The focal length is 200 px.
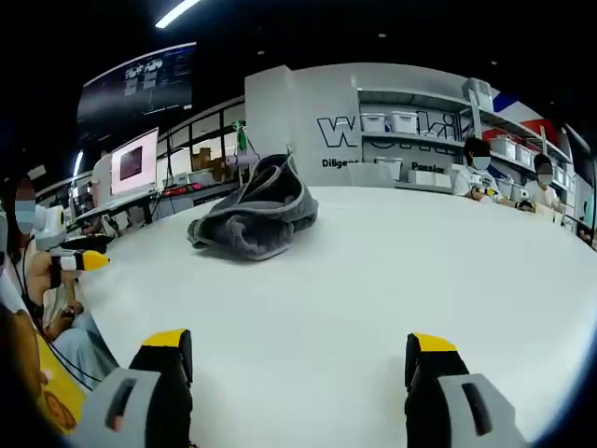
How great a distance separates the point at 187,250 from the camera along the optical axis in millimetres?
318

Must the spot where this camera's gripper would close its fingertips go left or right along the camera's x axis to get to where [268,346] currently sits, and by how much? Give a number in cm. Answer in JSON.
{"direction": "left", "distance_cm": 3.5}

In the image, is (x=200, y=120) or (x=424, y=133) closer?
(x=424, y=133)

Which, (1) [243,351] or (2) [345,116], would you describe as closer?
(1) [243,351]

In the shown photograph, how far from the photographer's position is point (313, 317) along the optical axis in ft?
0.51

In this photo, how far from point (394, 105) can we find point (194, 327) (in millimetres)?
3118

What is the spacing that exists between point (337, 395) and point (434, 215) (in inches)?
20.05

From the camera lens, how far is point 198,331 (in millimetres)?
140

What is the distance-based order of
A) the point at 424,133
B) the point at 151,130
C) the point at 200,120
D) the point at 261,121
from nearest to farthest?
the point at 151,130 < the point at 424,133 < the point at 261,121 < the point at 200,120

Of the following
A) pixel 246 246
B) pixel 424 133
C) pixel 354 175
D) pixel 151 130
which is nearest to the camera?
pixel 246 246

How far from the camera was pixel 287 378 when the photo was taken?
102mm

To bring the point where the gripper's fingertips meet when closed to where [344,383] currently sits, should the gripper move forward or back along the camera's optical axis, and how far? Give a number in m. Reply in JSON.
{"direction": "back", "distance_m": 0.032}

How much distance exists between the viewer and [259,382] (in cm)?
9.9

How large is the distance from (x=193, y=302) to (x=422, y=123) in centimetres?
311.2

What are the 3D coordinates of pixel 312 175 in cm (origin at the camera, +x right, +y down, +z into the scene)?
(19.1, -94.9, 277.8)

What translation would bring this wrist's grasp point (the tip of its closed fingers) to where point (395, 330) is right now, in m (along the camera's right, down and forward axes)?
(0.064, 0.016, 0.002)

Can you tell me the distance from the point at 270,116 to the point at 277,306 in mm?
3263

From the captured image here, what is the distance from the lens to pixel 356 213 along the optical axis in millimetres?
468

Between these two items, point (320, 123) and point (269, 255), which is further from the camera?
point (320, 123)

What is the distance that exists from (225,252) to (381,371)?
271 mm

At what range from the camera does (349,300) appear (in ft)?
0.57

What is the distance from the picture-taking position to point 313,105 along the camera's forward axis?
2388 mm

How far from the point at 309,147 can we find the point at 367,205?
2442 millimetres

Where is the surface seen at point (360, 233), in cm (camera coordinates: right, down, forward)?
(10.7, -1.2, 33.6)

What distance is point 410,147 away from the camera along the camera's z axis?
2173 mm

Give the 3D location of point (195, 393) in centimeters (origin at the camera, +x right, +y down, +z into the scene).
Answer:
(-6.8, 9.9, 8.4)

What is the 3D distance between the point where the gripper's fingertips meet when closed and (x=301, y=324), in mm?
28
